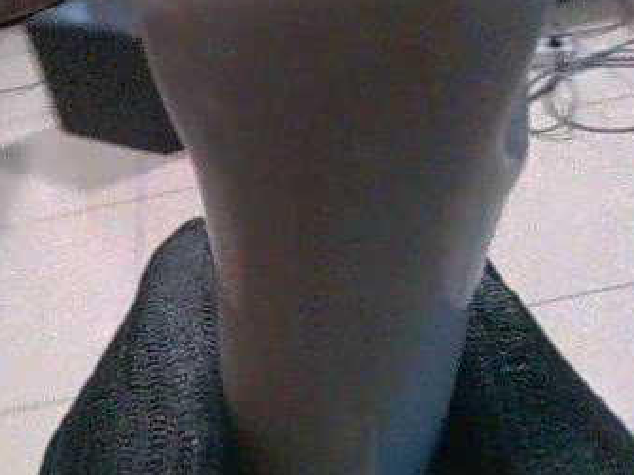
Camera-to-point (x=264, y=470) range in mm? -> Roughly 63 mm.
Can you measure point (x=301, y=464) to point (x=264, y=470) in mm? -> I get 3 mm.
camera to point (x=633, y=443) distance pls
In mm, please. -> Maybe 71 mm.
What's the depth of point (x=430, y=430) in this frame in mm? -> That's 64 mm.
What's the camera's distance to point (x=301, y=464) in mm? -> The camera is 62 mm from point (x=301, y=464).
How far from the camera would you say point (x=193, y=390) is in mm? -> Close to 61 mm.
Give me the range from the camera to point (x=479, y=354). In mm, please. -> Close to 63 mm.
What depth would a depth sensor at the camera report for point (x=250, y=445) in mm? -> It's 62 mm away.
